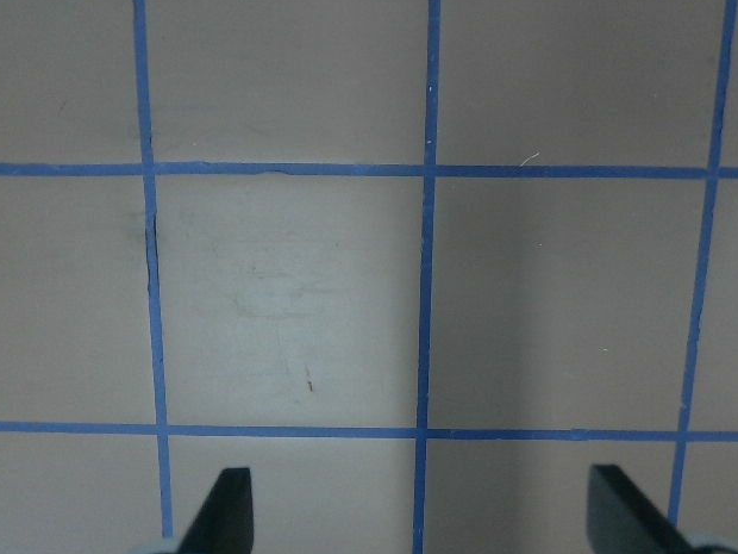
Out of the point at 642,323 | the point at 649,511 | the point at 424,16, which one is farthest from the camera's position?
the point at 642,323

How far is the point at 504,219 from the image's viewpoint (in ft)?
1.567

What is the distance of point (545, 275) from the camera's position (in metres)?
0.485

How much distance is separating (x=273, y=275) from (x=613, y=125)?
12.57 inches

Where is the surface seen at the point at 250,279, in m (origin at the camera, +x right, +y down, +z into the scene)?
(-0.105, 0.002, 0.491)

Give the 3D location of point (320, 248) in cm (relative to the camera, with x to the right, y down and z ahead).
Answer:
(-4.2, -2.5, 48.5)

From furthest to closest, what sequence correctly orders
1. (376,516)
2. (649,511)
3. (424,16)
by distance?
(376,516)
(424,16)
(649,511)

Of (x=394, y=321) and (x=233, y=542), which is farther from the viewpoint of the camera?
(x=394, y=321)

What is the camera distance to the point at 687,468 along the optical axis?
1.682 feet

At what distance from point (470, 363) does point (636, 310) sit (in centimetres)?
15.4

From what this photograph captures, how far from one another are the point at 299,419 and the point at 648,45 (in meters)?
0.442

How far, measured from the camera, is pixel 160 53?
1.509ft

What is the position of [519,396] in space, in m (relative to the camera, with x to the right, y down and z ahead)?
(0.138, 0.109, 0.504)

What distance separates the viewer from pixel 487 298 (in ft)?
1.606

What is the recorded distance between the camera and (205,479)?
0.524 metres

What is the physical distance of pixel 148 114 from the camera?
1.537 ft

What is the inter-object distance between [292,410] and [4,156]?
335 millimetres

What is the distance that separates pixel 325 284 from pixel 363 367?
8.4 cm

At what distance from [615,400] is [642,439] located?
0.046m

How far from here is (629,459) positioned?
1.680 feet

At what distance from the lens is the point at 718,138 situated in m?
0.462

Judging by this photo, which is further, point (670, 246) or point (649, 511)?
point (670, 246)

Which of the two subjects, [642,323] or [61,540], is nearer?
[642,323]
